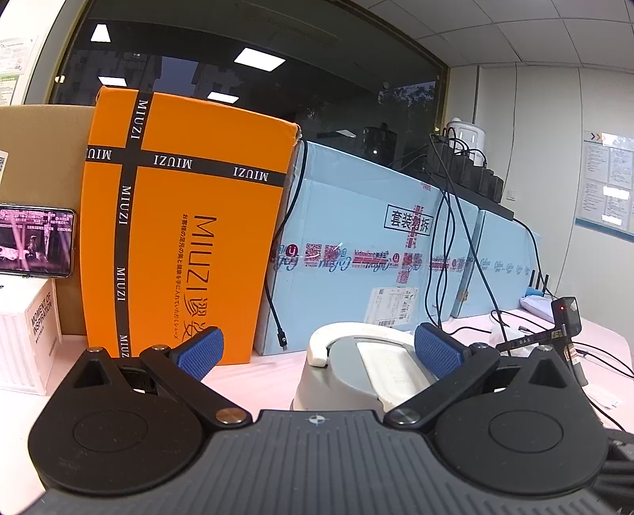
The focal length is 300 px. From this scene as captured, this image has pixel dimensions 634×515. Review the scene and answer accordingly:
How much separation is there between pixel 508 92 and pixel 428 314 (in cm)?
264.4

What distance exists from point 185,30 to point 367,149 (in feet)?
7.995

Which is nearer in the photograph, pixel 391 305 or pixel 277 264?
pixel 277 264

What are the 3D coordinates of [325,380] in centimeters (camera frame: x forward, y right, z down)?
(11.5, 0.3, 5.0)

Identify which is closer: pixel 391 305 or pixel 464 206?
pixel 391 305

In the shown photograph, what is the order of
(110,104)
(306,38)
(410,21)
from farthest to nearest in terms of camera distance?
1. (306,38)
2. (410,21)
3. (110,104)

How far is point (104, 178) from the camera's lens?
204 millimetres

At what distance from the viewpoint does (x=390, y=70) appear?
267.9cm

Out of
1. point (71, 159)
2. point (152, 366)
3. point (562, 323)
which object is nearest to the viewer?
point (152, 366)

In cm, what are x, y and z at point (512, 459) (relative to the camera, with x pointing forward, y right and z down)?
(4.0, 3.9, 4.0)

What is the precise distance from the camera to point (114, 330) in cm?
25.1

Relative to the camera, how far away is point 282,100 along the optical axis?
312.1 cm

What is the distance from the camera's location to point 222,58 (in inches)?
100.16

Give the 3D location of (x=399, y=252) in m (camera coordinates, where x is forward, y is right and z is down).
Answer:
(0.479, 0.134, -0.012)

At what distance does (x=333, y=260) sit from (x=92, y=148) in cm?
31.9

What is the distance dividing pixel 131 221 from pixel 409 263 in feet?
1.408

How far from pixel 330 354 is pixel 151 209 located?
0.212 meters

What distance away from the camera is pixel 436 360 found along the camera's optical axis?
11.1cm

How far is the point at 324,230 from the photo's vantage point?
380 millimetres

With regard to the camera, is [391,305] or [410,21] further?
[410,21]

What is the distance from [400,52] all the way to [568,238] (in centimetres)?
226.0

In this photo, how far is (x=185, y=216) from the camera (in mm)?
259

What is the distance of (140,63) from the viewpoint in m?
2.149
